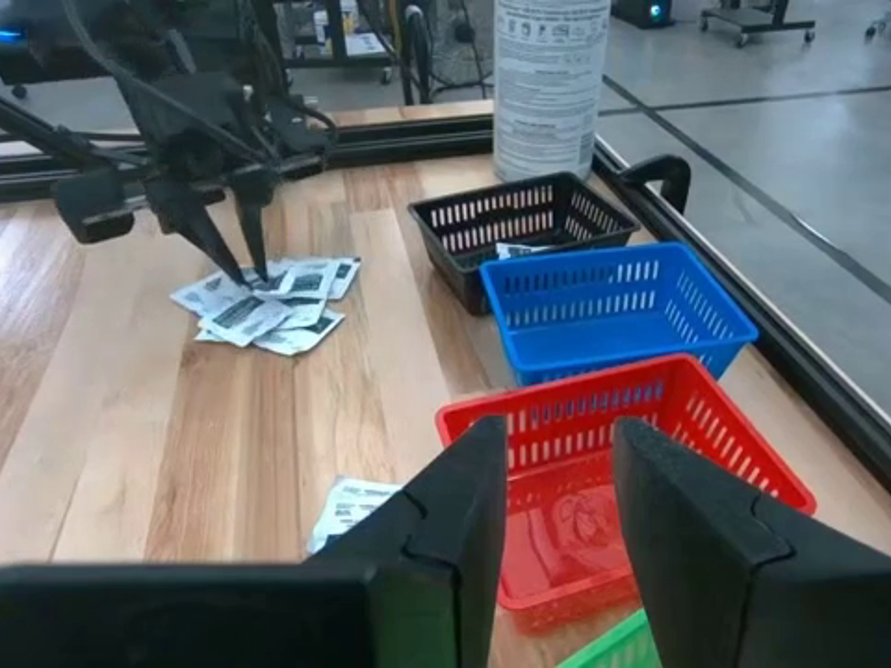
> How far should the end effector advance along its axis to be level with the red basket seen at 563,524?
169 mm.
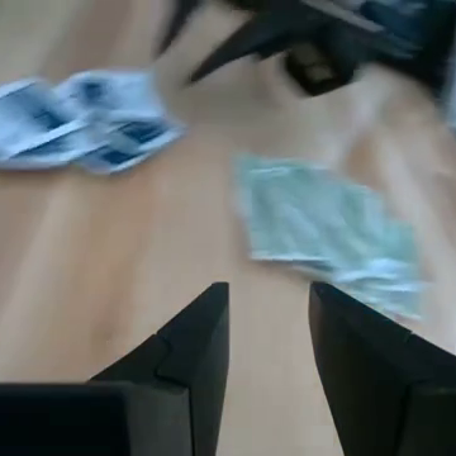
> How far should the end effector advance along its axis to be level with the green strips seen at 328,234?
107 mm.
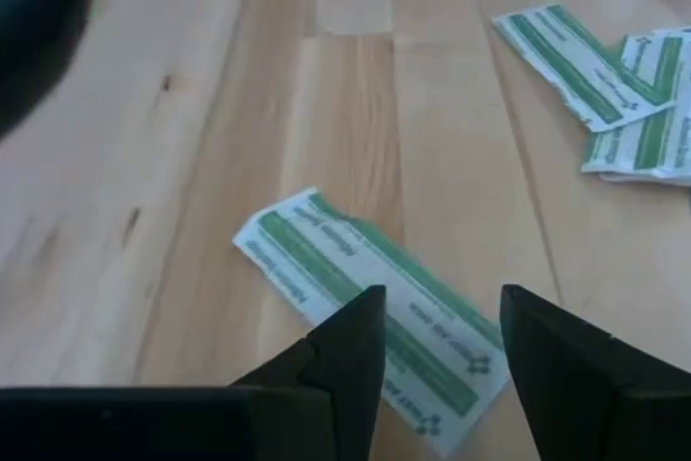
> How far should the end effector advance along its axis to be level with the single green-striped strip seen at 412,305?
11 mm.
